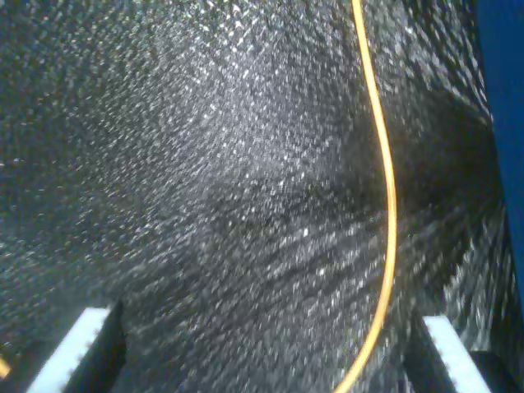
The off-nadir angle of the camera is 6 deg.
